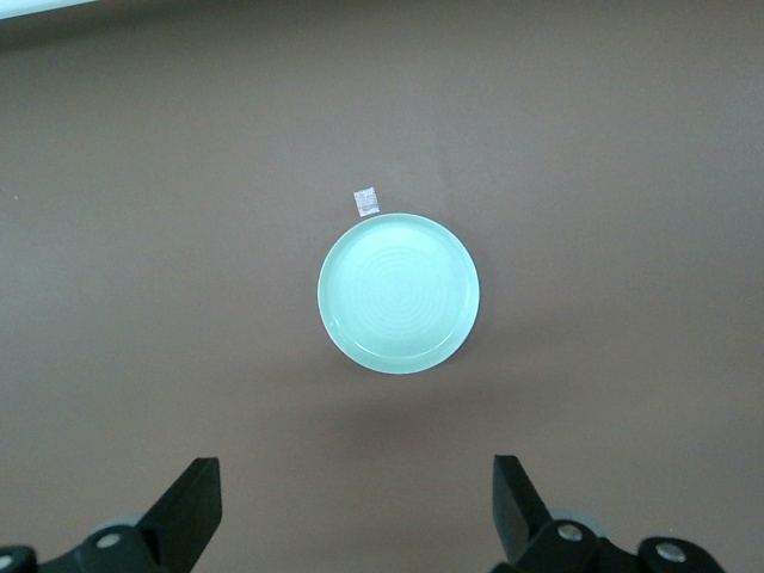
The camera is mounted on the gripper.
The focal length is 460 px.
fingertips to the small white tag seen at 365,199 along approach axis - 38.3 cm
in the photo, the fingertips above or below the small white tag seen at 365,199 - below
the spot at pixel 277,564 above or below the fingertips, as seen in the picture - below
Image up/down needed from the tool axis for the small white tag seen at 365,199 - up
